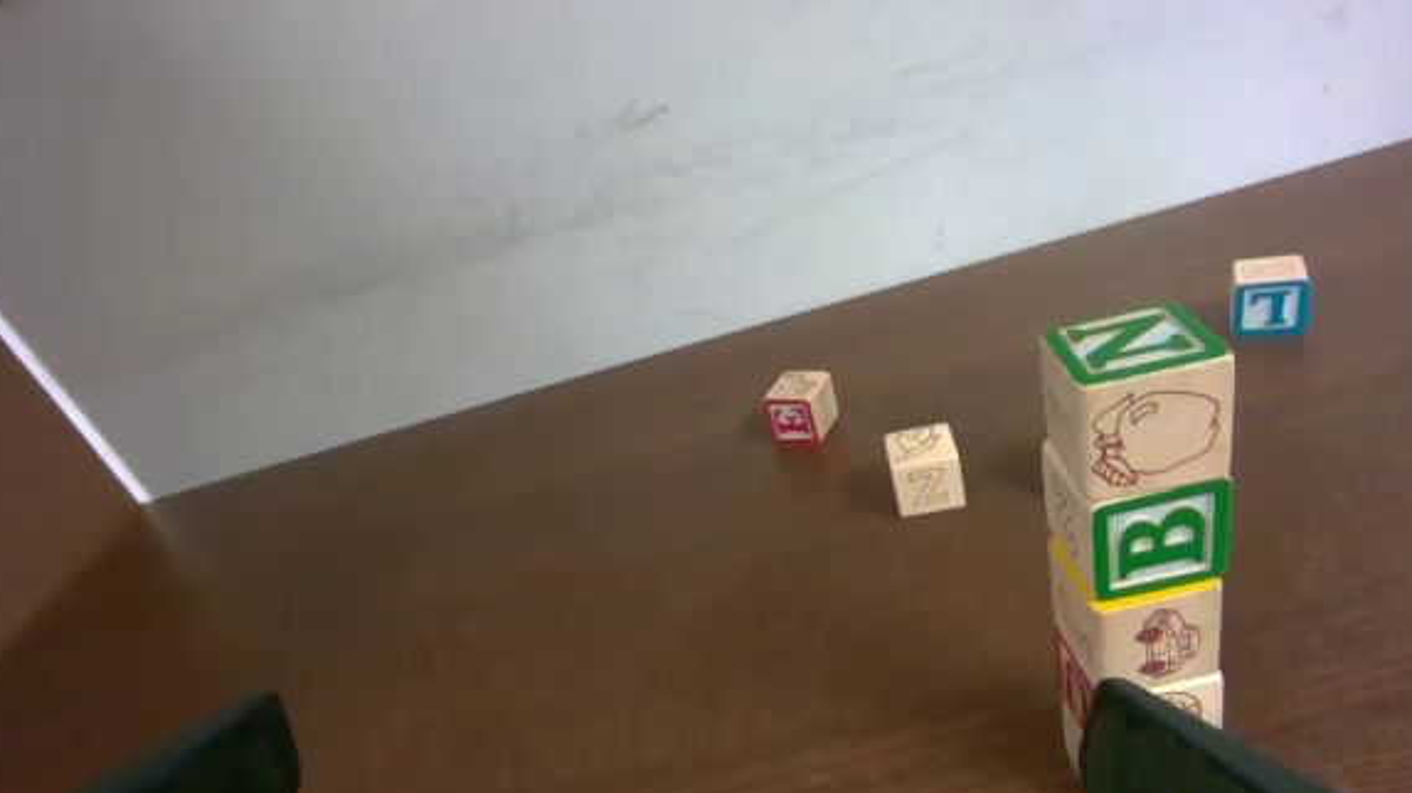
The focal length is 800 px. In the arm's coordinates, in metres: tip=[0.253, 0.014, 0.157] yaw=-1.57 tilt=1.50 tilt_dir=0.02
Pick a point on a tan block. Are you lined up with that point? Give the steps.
Tan block: pixel (920, 446)
Where the gripper would land if lowered vertically: below the picture
Offset right in the picture ≈ 0.069 m
Offset up in the picture ≈ 0.256 m
Picture right, in the arm's axes = (cos(yaw), sin(yaw)) = (cos(-1.57), sin(-1.57)) = (0.001, -1.000)
Picture up, in the arm's axes = (-sin(yaw), cos(yaw)) = (1.000, 0.001)
Move = offset right × picture right + offset up × picture up = 0.069 × (0.001, -1.000) + 0.256 × (1.000, 0.001) = (0.256, -0.069) m
Goal = tip + move = (0.253, 0.014) + (0.256, -0.069) = (0.509, -0.055) m
Length of the move = √(0.256² + (-0.069)²) = 0.265 m
Lined up (within 0.02 m)? 0.265 ≥ 0.02, so no
